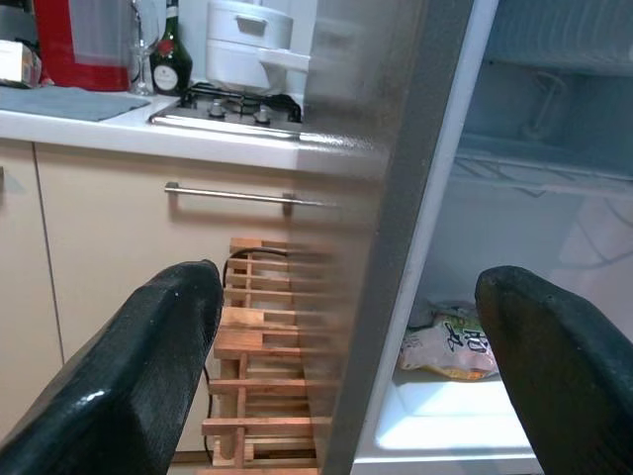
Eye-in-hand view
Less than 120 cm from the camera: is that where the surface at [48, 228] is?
Yep
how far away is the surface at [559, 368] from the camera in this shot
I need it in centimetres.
I'd estimate 6.9 cm.
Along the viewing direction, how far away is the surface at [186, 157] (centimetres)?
Approximately 61.0 cm.
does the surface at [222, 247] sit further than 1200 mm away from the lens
Nope
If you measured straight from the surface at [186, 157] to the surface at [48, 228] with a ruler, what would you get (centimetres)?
Estimated: 25.7 cm.
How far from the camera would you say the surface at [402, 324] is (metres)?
Depth: 0.254 m.
